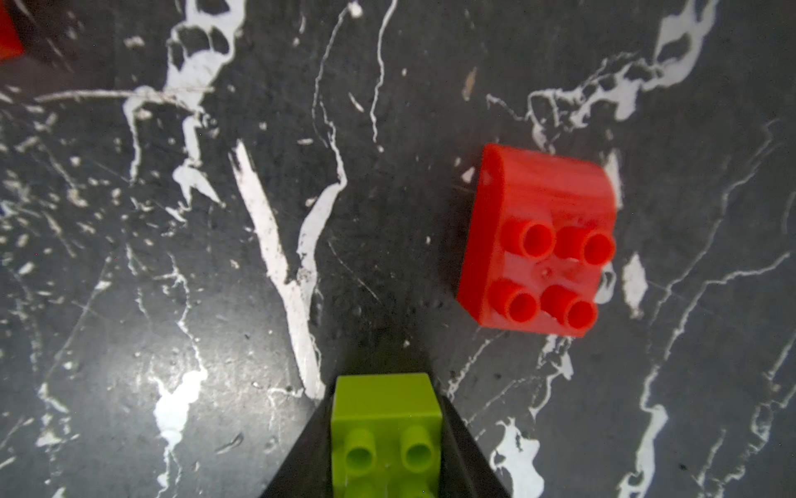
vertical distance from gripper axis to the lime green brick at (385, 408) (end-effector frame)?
1.6 cm up
